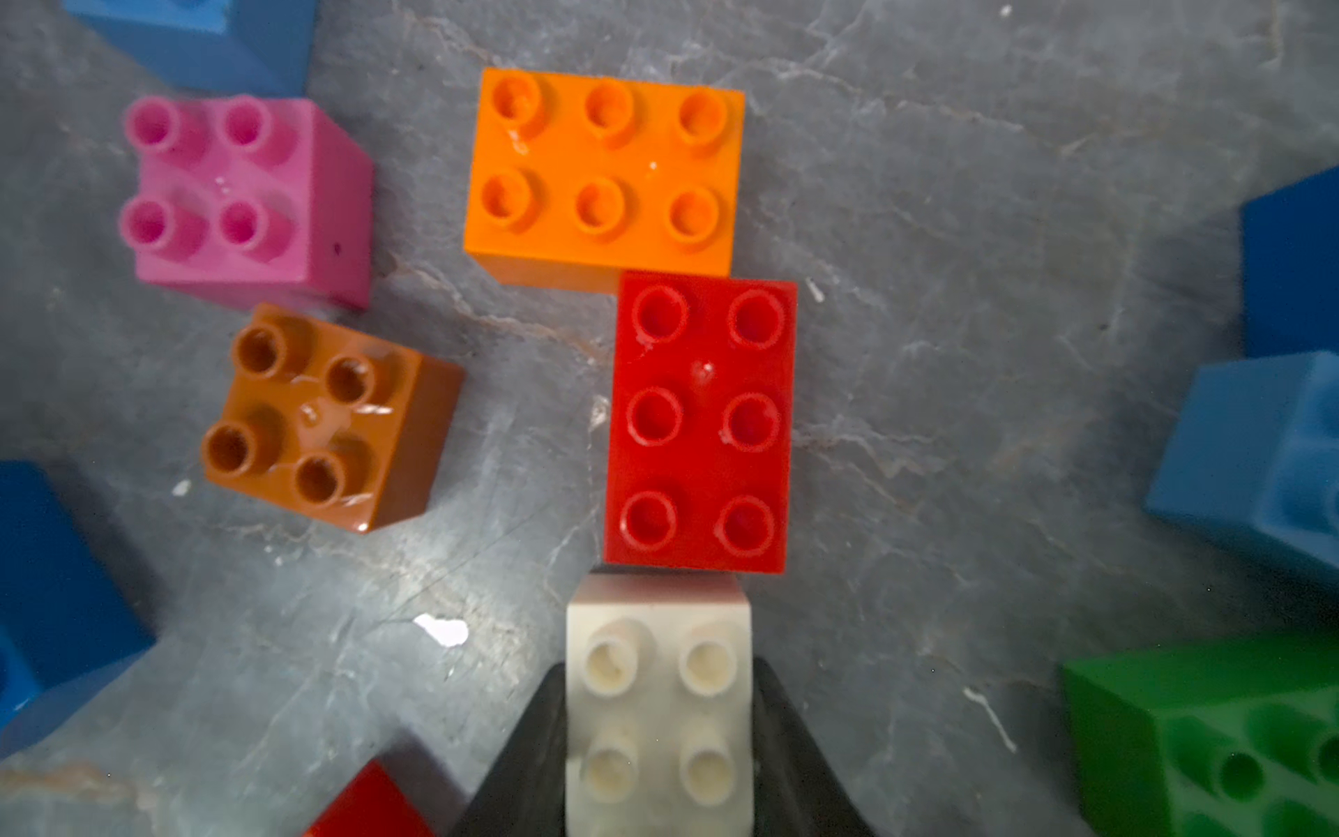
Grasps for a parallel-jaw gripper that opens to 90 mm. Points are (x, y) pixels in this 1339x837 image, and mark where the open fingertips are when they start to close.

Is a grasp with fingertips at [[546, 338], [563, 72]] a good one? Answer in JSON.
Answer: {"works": true}

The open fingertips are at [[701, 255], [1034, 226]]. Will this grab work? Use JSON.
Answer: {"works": false, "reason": "finger_hits_object"}

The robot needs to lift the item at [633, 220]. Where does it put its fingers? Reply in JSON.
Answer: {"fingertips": [[448, 266], [778, 240]]}

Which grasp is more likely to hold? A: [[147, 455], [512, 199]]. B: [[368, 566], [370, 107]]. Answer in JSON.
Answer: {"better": "B", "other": "blocked"}

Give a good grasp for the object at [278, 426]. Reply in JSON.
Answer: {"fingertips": [[339, 109], [354, 568]]}

